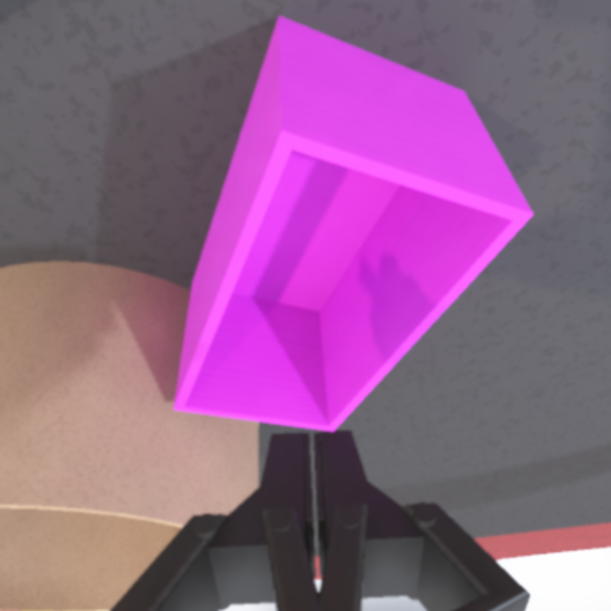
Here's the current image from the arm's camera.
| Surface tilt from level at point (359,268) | 89° |
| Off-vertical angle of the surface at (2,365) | 0° |
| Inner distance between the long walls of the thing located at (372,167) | 70 millimeters |
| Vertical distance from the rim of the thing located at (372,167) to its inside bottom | 72 millimeters |
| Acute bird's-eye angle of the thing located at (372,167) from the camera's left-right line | 69° |
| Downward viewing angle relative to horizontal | 40° |
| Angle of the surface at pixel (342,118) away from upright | 0° |
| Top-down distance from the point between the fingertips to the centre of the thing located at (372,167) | 20 millimeters |
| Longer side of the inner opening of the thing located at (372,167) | 137 millimeters |
